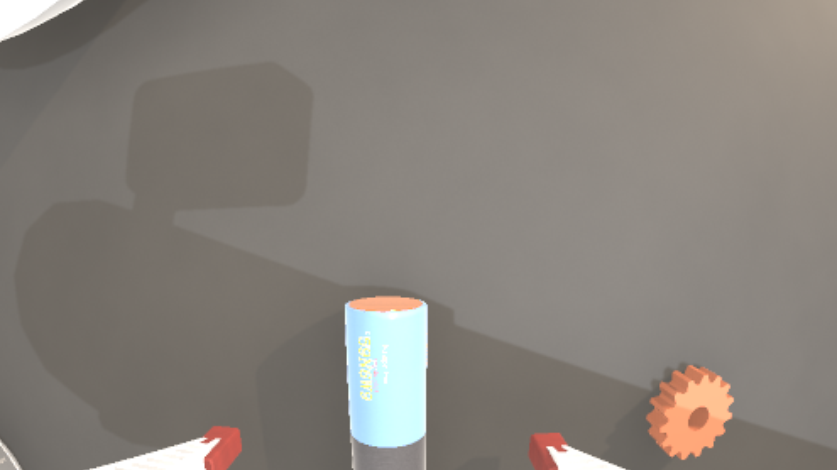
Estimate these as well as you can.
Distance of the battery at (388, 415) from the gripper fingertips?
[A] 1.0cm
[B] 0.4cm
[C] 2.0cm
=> C
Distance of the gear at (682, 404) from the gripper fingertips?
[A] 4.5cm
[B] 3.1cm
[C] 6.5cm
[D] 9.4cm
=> D
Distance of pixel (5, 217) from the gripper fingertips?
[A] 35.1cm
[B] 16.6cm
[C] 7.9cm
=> B
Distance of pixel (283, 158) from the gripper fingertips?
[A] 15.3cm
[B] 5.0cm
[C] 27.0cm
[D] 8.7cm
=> D
